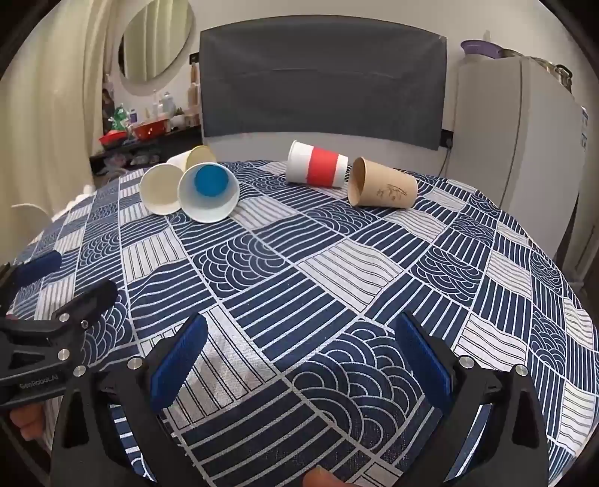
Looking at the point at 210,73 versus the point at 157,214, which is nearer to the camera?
the point at 157,214

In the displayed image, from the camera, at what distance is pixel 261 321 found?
0.508 feet

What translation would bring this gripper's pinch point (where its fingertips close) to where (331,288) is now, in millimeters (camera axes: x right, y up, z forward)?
(26, 5, 54)

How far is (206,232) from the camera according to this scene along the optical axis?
248 mm

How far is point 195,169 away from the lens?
0.244m

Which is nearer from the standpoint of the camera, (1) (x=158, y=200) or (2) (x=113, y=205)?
(1) (x=158, y=200)

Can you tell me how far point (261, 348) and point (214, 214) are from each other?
0.197 metres

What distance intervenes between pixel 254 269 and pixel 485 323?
213 millimetres

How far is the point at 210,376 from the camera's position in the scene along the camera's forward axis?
11.8 centimetres

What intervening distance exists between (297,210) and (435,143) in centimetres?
96.1

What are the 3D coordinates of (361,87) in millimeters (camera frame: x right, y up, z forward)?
(270, 688, 781)

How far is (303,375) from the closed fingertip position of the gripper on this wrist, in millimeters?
39

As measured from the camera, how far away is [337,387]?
11.6 centimetres

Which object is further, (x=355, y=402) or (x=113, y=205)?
(x=113, y=205)

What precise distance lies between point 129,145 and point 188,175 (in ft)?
3.057

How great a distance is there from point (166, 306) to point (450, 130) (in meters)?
1.205

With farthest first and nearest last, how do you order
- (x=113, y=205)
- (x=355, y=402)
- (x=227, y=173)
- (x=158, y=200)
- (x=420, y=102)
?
(x=420, y=102), (x=113, y=205), (x=158, y=200), (x=227, y=173), (x=355, y=402)

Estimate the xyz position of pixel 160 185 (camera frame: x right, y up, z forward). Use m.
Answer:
(-0.197, 0.091, 0.278)

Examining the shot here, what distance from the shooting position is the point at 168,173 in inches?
10.69

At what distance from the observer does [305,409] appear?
10.5cm

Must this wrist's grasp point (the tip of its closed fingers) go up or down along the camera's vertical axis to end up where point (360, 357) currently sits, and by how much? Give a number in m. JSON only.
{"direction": "down", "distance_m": 0.032}

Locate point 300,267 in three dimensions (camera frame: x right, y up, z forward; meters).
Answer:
(0.002, -0.016, 0.204)

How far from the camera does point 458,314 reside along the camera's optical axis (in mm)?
155

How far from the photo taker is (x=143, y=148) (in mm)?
841

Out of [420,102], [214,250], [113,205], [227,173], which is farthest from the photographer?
[420,102]

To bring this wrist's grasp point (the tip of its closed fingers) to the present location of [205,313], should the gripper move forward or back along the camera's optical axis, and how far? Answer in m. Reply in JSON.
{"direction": "forward", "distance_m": 0.029}

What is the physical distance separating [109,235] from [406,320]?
35.6cm
